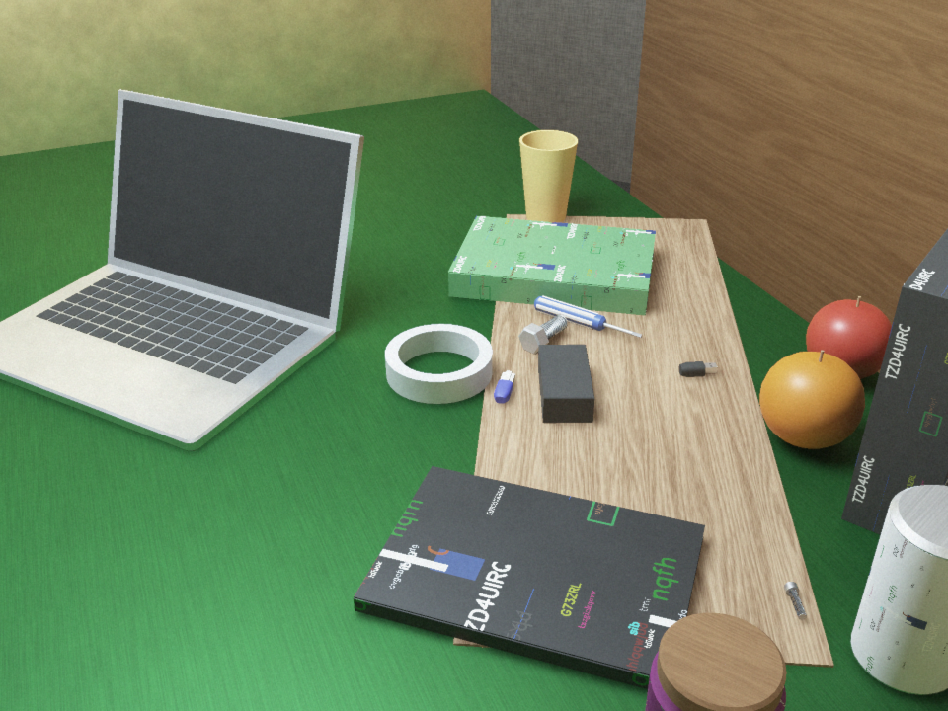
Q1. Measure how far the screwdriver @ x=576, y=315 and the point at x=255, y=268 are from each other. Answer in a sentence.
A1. Measured point to point, the screwdriver @ x=576, y=315 and the point at x=255, y=268 are 0.333 m apart.

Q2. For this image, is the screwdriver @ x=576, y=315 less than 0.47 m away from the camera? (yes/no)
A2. No

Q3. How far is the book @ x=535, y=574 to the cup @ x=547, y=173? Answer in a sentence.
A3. The 3D distance between the book @ x=535, y=574 and the cup @ x=547, y=173 comes to 0.594 m.

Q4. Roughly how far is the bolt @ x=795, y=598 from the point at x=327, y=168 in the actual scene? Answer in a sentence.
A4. The direct distance between the bolt @ x=795, y=598 and the point at x=327, y=168 works out to 0.572 m.

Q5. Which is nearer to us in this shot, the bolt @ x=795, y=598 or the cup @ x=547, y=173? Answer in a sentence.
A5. Looking at the bolt @ x=795, y=598 and the cup @ x=547, y=173, what sits nearer the lens is the bolt.

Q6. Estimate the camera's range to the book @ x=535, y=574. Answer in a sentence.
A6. The camera sees the book @ x=535, y=574 at a depth of 0.677 m.

